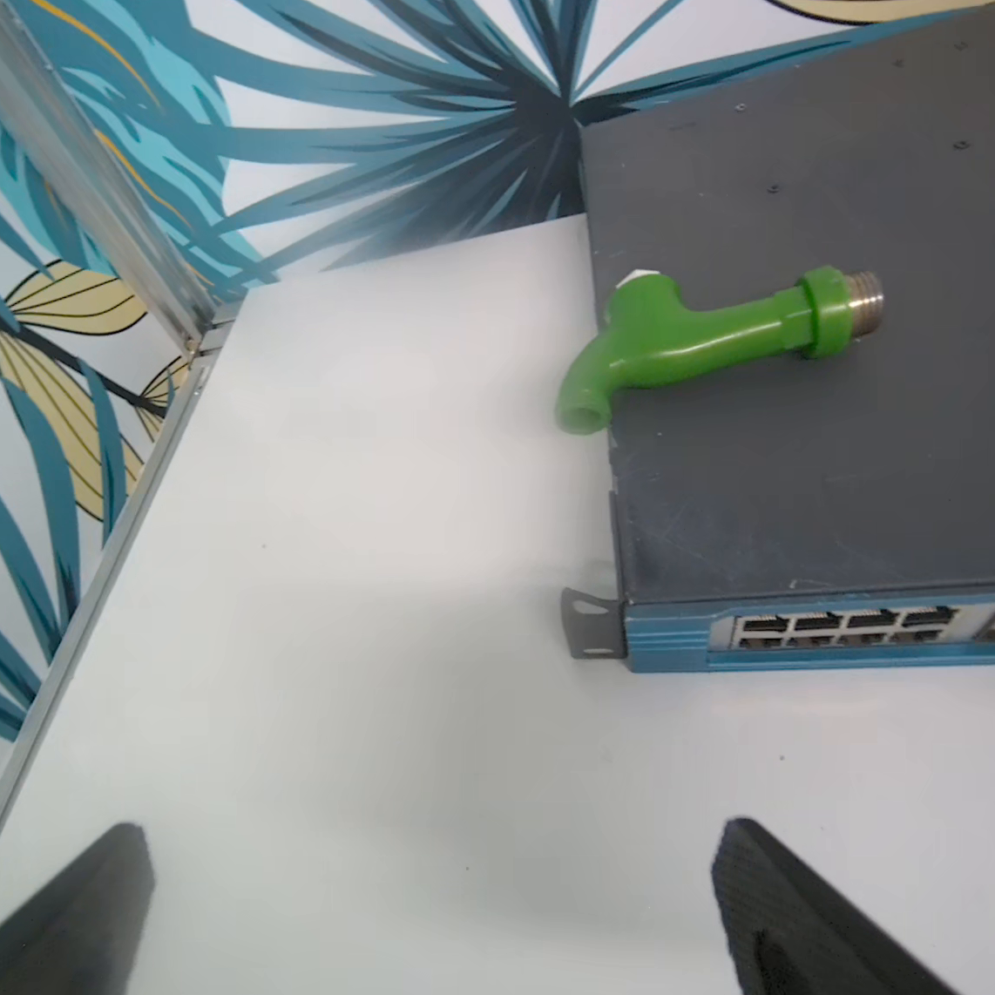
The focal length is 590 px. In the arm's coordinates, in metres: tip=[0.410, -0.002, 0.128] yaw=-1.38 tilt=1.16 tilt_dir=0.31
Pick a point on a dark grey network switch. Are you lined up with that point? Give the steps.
Dark grey network switch: at (954, 354)
Spot straight below the gripper: (527, 921)
Offset right in the image ≈ 0.162 m
Offset up in the image ≈ 0.136 m
Image right, in the arm's axes = (cos(yaw), sin(yaw)) = (cos(-1.38), sin(-1.38)) = (0.190, -0.982)
Image up, in the arm's axes = (-sin(yaw), cos(yaw)) = (0.982, 0.190)
Move = offset right × image right + offset up × image up = 0.162 × (0.190, -0.982) + 0.136 × (0.982, 0.190) = (0.164, -0.133) m
New position = tip + move = (0.410, -0.002) + (0.164, -0.133) = (0.574, -0.135) m
Length of the move = √(0.164² + (-0.133)²) = 0.211 m
Lined up (within 0.02 m)? 0.211 ≥ 0.02, so no
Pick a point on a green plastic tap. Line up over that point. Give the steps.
Green plastic tap: at (707, 347)
Spot straight below the gripper: (527, 921)
Offset right in the image ≈ 0.087 m
Offset up in the image ≈ 0.147 m
Image right, in the arm's axes = (cos(yaw), sin(yaw)) = (cos(-1.38), sin(-1.38)) = (0.190, -0.982)
Image up, in the arm's axes = (-sin(yaw), cos(yaw)) = (0.982, 0.190)
Move = offset right × image right + offset up × image up = 0.087 × (0.190, -0.982) + 0.147 × (0.982, 0.190) = (0.161, -0.058) m
New position = tip + move = (0.410, -0.002) + (0.161, -0.058) = (0.571, -0.060) m
Length of the move = √(0.161² + (-0.058)²) = 0.171 m
Lined up before moving (within 0.02 m)? 0.171 ≥ 0.02, so no
